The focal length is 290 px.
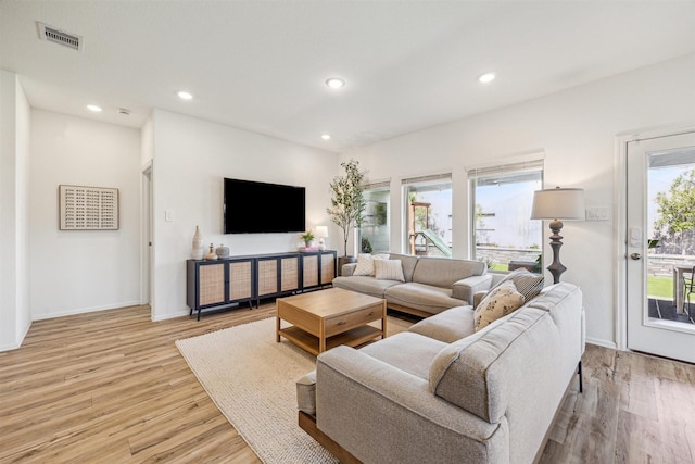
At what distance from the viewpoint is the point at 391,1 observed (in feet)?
6.28

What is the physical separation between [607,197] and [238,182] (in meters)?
4.44

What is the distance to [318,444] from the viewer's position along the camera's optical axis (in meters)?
1.61

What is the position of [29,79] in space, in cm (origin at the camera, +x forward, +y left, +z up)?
(293, 319, 153)

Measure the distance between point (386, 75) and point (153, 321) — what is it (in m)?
3.92

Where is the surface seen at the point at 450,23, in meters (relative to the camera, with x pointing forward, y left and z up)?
(2.10, -0.74, 1.50)

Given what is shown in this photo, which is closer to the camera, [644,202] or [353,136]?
[644,202]

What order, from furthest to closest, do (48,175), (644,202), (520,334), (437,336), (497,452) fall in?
(48,175), (644,202), (437,336), (520,334), (497,452)

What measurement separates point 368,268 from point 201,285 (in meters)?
2.26

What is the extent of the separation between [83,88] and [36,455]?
335 centimetres

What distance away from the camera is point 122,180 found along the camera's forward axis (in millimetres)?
4266

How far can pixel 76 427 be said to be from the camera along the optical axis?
176cm

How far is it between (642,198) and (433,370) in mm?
3038

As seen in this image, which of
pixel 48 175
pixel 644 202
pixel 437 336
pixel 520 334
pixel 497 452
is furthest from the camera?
pixel 48 175

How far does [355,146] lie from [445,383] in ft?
15.8

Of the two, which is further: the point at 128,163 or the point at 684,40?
the point at 128,163

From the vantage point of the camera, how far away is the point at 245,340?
9.82 feet

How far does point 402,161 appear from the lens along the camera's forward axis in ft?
15.5

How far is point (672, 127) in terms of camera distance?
8.41 ft

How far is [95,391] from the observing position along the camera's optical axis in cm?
213

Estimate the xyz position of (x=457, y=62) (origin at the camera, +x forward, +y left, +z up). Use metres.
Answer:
(2.59, -0.98, 1.51)

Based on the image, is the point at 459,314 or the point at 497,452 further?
the point at 459,314

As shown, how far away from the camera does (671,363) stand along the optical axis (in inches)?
99.6
